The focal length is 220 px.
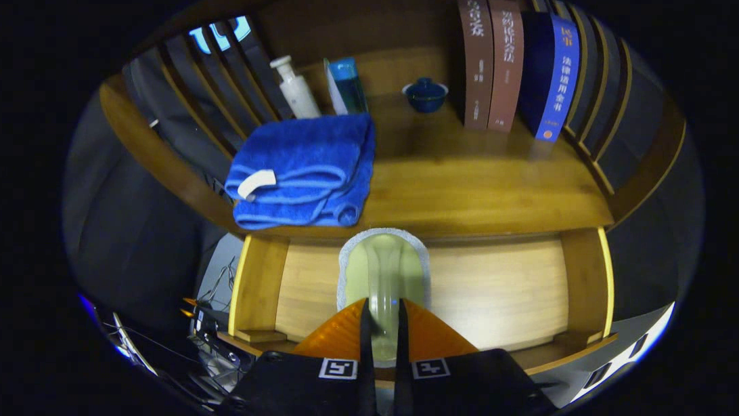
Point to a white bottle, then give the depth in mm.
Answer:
(294, 89), 286 mm

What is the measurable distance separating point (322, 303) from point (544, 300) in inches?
13.66

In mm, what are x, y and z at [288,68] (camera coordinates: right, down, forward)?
(-128, -243, 255)

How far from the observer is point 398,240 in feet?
0.523

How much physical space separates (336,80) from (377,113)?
11.5 cm

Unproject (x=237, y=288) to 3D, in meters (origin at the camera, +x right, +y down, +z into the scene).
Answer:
(-0.187, 0.125, 0.249)

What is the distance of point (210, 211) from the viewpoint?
0.234m

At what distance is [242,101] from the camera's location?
0.902ft

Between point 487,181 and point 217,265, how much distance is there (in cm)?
126.8

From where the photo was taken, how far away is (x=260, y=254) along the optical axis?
301 millimetres

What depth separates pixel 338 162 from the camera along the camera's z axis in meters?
0.225

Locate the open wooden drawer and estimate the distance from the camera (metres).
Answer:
[489, 293], 0.262 metres

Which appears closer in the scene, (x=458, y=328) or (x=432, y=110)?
(x=458, y=328)

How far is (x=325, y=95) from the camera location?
0.409 meters

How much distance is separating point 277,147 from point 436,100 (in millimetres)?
245

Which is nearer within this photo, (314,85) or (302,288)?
(302,288)

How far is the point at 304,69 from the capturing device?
1.145ft

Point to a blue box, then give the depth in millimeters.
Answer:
(347, 86), 277 millimeters

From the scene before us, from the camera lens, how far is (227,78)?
224 mm

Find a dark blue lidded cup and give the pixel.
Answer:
(426, 94)

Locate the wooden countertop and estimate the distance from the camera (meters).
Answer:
[476, 191], 0.236 meters

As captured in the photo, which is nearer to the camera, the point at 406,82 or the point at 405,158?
the point at 405,158

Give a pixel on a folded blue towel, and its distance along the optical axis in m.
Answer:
[303, 171], 0.230 m
